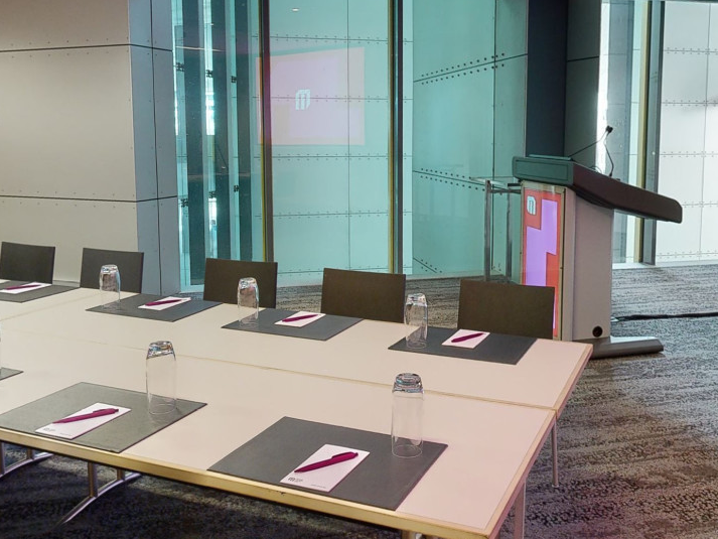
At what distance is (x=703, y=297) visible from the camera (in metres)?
6.58

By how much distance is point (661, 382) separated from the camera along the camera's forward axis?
4.49 m

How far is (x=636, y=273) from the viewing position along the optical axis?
25.2 feet

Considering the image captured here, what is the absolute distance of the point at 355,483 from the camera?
5.57 feet

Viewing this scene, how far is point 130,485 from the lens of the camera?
11.4 feet

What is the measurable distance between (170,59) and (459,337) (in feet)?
16.5

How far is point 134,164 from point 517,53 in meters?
3.84

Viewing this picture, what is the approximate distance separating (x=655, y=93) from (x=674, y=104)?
0.98ft

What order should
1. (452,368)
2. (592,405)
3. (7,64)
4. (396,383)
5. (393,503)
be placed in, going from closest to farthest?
(393,503) → (396,383) → (452,368) → (592,405) → (7,64)

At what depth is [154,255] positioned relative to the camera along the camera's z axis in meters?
6.87

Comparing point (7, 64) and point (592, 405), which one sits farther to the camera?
point (7, 64)

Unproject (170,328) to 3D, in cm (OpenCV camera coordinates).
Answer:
(-73, 22, 298)

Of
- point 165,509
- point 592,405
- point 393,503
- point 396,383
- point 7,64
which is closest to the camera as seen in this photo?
point 393,503

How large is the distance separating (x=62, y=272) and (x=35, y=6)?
8.00ft

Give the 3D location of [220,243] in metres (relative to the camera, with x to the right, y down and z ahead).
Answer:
(-1.40, -0.31, 7.69)

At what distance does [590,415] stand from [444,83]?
4.97 m

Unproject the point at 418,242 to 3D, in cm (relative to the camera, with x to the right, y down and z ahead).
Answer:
(71, -34, 828)

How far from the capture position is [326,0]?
7.27 m

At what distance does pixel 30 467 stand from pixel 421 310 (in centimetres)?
211

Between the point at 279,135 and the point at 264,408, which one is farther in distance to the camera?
the point at 279,135

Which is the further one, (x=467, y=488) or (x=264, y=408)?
(x=264, y=408)

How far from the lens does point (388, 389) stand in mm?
2309

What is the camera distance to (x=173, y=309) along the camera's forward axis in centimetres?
325
